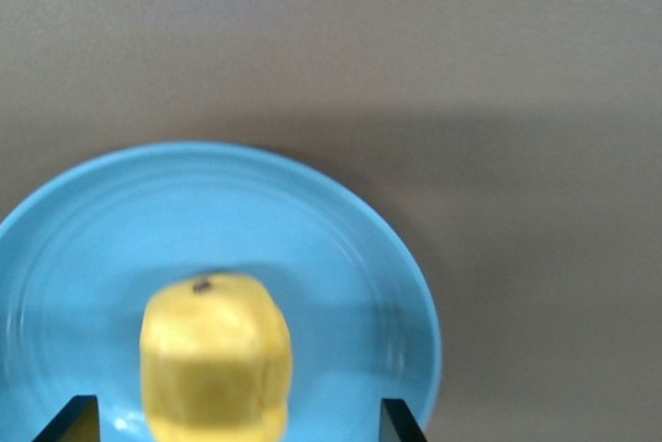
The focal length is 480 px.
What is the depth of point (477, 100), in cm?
19.0
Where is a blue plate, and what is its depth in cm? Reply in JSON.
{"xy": [137, 220], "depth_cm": 19.3}
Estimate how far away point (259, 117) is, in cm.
18.9
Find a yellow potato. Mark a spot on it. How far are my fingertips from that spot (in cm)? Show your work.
Where the fingertips would meet: pixel (244, 408), depth ≈ 16.4 cm
Yellow potato: pixel (216, 346), depth ≈ 16.8 cm
Forward = object depth − fingertip depth = 16.8 − 16.4 = 0.4 cm
Right of the fingertips ≈ -1.0 cm
Down from the fingertips ≈ -2.0 cm
Total distance = √(forward² + right² + down²) = √(0.4² + (-1.0)² + (-2.0)²) = 2.3 cm
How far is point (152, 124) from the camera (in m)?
0.188
